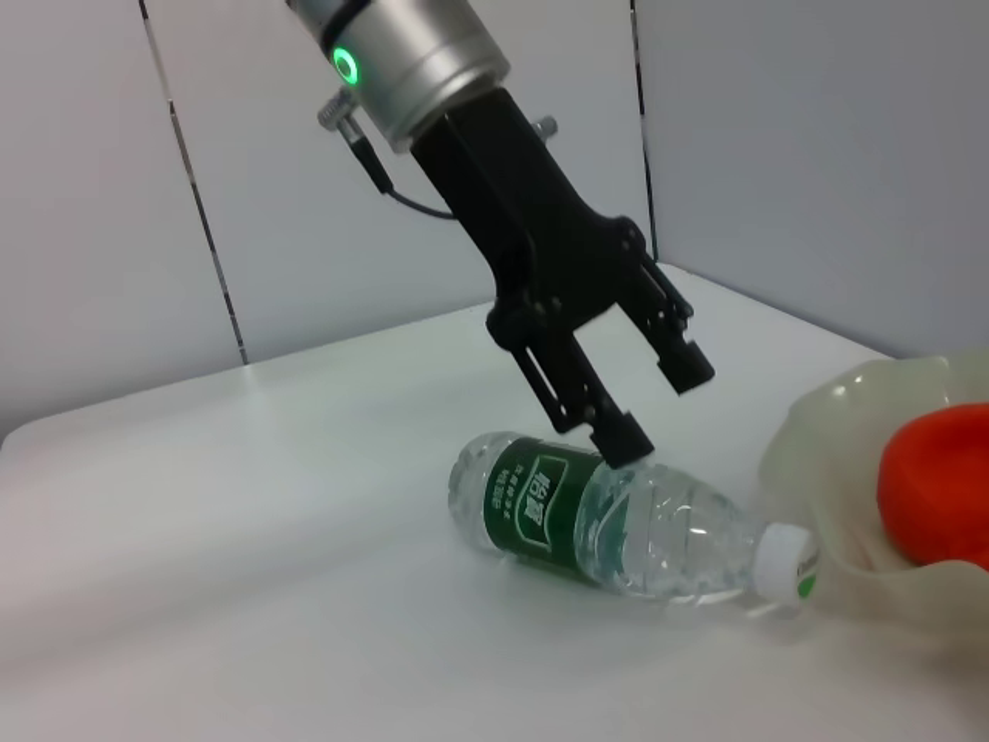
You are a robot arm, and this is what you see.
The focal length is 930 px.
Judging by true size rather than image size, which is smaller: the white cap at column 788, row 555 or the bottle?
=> the white cap
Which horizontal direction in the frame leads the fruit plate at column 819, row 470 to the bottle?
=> left
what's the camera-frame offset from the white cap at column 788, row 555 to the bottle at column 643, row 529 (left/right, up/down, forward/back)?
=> left by 54 mm, up by 6 mm, forward by 29 mm
